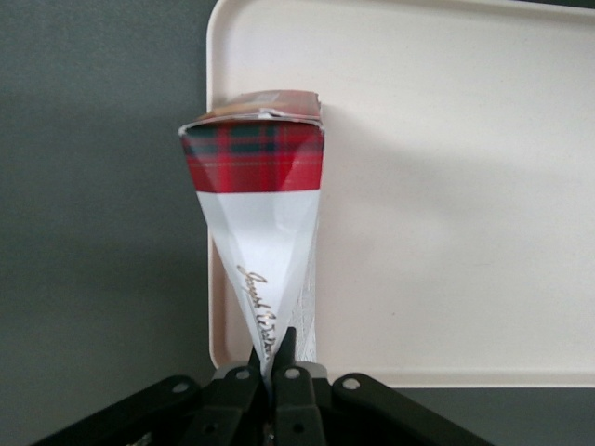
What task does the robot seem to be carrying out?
It seems to be picking up an item from the tray or placing it there.

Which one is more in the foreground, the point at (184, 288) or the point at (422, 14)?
point at (422, 14)

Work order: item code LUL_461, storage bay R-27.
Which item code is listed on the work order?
The item code listed is LUL_461.

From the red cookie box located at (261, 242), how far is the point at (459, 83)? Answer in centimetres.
16.9

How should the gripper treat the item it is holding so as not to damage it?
It should squeeze only lightly, since the thin packaging could crumple or tear.

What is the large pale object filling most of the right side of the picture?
It is a cream-coloured tray with a raised rim and rounded corners.

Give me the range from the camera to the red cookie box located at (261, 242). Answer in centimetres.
12.4

